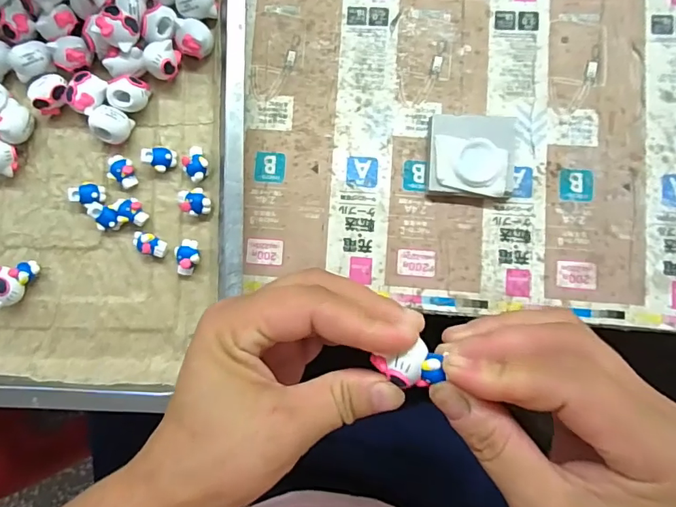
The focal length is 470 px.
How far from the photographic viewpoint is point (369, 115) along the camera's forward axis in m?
0.307

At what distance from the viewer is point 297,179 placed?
0.303 m

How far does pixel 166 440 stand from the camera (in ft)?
0.619

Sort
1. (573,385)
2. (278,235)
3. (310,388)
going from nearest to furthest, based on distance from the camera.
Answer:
1. (573,385)
2. (310,388)
3. (278,235)

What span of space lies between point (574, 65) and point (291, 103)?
0.596 ft

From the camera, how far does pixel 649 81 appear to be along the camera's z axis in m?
0.319

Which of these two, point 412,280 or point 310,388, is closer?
point 310,388

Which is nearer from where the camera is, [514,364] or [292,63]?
[514,364]

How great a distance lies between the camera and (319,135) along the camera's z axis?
0.305 m

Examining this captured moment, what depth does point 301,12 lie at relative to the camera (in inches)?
12.06

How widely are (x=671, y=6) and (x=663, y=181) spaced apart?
0.368ft

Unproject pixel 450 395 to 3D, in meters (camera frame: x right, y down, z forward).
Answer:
(0.043, 0.056, 0.201)

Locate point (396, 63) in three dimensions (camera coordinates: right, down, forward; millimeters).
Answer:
(36, -125, 310)

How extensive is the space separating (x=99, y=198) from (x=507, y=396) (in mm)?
251

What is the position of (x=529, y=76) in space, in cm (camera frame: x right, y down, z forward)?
(12.0, -11.5, 31.5)

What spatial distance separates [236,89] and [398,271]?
0.152 m

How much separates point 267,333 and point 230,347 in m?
0.016

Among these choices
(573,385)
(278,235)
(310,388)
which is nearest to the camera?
(573,385)

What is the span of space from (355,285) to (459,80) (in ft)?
0.575

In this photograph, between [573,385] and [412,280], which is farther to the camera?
[412,280]

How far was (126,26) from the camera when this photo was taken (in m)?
0.264

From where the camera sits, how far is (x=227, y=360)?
0.632 feet

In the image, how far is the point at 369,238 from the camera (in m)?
0.303
